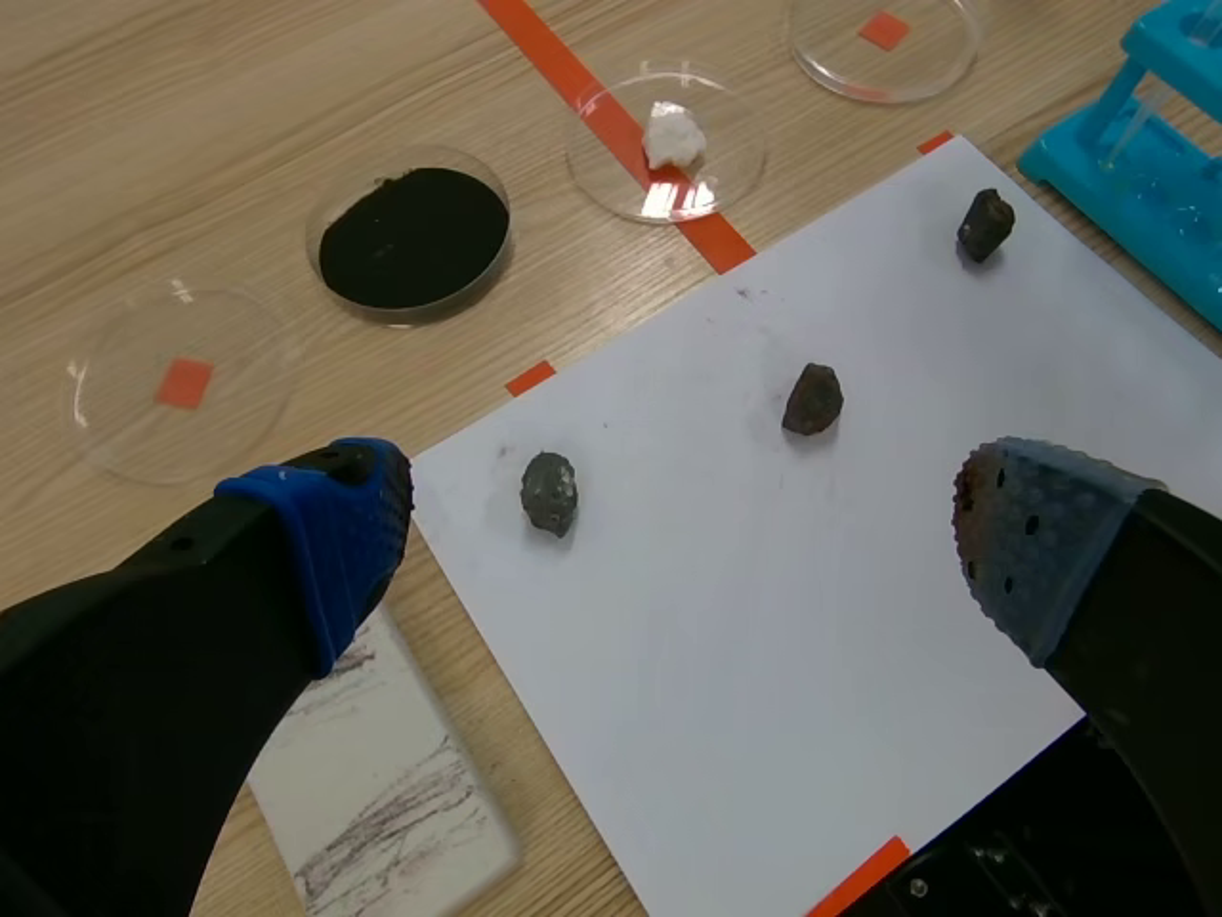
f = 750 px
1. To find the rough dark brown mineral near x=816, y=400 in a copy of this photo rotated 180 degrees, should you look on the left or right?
Left.
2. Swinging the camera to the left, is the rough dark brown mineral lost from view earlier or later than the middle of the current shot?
Earlier.
